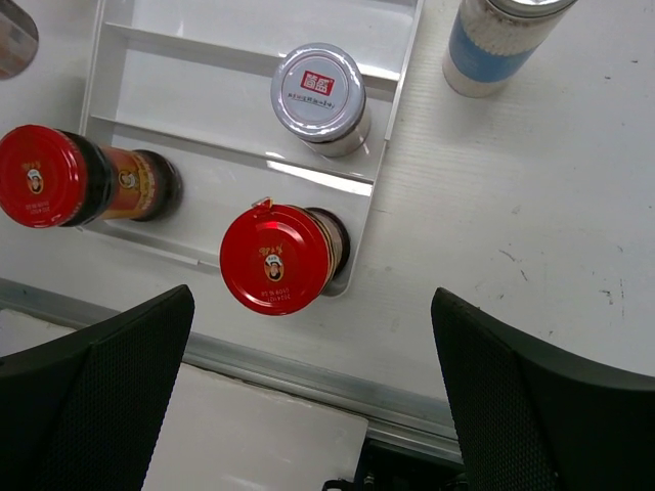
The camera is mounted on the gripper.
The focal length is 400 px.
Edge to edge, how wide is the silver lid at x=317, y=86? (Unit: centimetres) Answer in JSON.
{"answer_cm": 6.5}
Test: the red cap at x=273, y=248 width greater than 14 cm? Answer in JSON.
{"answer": false}
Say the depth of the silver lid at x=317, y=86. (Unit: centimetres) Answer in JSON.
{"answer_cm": 25.8}
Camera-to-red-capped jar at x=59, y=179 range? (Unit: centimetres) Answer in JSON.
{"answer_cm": 25.2}
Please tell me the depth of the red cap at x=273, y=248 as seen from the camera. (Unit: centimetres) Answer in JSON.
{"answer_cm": 22.7}
